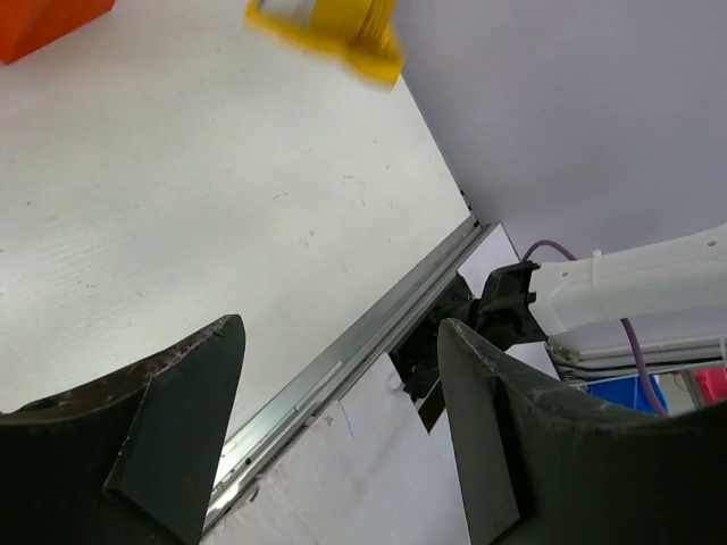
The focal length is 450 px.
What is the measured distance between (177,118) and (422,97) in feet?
1.506

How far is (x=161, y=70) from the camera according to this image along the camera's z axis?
39.8 cm

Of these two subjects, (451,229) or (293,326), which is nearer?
(293,326)

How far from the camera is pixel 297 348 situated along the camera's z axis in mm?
426

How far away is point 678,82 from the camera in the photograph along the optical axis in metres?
0.556

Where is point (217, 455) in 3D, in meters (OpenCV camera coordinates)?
(-0.039, 0.051, 0.126)

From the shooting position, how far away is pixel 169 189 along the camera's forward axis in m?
0.375

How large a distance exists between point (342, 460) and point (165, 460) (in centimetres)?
36.1

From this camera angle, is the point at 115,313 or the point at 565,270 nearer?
the point at 115,313

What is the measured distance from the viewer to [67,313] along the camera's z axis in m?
0.301

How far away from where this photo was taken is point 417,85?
73.0cm

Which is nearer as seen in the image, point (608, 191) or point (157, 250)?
point (157, 250)

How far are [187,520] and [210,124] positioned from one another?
1.275 feet

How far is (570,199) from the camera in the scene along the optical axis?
692 millimetres

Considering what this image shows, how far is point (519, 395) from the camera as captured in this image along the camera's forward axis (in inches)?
3.23

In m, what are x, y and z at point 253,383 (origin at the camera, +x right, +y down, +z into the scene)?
(-0.087, 0.092, 0.385)

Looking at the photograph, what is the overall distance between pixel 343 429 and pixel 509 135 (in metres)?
0.518
